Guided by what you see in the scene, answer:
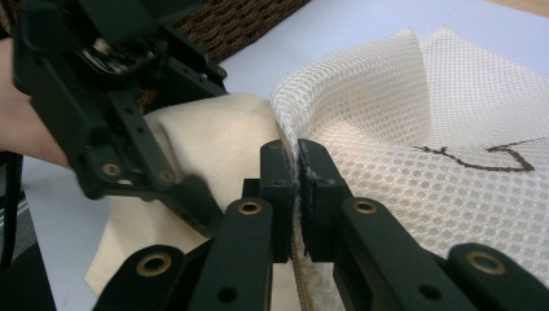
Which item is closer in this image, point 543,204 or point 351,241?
point 351,241

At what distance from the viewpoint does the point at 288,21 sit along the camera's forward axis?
0.35m

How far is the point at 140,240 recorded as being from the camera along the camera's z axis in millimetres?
163

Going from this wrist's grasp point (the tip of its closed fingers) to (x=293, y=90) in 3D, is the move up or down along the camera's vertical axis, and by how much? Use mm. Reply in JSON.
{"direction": "up", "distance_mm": 41}

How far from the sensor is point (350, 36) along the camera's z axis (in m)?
0.32

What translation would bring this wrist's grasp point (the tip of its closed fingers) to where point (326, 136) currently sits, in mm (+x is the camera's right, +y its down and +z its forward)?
(22, -17, 53)

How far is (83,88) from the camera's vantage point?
118mm

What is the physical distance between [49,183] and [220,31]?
239 millimetres

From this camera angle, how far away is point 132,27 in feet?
0.35

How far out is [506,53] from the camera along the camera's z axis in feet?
0.84

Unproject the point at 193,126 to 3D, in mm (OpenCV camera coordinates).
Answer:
(-44, -16, 155)

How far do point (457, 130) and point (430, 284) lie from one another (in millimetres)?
213

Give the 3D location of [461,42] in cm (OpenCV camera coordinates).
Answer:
(18.1, -10.9, 26.9)

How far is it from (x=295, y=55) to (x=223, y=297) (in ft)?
0.99

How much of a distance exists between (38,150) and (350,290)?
0.17 meters

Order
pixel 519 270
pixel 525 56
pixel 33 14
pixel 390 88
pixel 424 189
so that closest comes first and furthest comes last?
pixel 519 270, pixel 33 14, pixel 424 189, pixel 390 88, pixel 525 56

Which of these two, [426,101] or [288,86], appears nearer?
[288,86]

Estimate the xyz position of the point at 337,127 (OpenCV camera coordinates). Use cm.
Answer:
(3.8, -1.7, 17.0)

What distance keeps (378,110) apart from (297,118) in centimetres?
8.1

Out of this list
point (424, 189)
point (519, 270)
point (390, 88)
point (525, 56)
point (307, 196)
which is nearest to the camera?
point (519, 270)

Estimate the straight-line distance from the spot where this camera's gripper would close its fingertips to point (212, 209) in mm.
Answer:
63

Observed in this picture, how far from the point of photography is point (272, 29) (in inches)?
13.82

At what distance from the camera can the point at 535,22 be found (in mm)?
270

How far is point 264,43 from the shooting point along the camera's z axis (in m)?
0.34

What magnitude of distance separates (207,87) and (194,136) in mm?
38

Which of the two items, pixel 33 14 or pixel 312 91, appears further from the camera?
pixel 312 91

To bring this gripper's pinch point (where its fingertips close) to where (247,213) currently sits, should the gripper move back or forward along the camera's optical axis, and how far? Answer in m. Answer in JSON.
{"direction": "back", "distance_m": 0.042}
